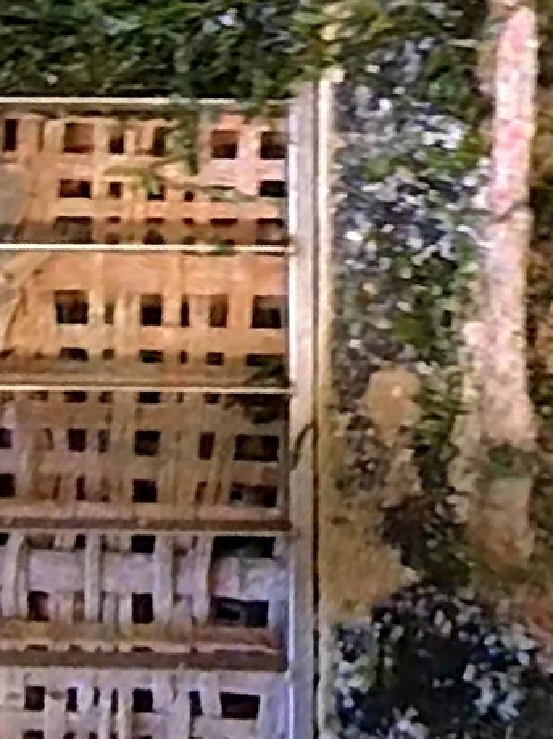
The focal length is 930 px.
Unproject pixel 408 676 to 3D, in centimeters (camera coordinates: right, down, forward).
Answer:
(5.5, 13.2, 42.8)

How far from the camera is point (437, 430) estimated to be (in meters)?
0.412

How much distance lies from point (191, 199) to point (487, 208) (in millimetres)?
130

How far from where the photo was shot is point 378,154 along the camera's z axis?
0.397m

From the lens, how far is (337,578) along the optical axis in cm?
41.8

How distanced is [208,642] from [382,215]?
0.215 m

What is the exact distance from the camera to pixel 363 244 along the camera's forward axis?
40.1cm

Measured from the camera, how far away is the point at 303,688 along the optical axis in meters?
0.428

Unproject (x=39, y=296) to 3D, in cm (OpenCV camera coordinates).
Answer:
(-11.1, -3.4, 42.1)

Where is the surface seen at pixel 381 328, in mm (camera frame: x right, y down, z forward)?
(43, -19, 406)

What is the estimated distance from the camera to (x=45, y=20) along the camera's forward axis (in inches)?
15.38

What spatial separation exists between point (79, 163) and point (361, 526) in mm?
206

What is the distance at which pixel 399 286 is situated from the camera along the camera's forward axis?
1.328 feet

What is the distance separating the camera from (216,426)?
0.438 metres

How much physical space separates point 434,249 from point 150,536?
0.182 meters

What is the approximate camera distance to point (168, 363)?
1.421 ft
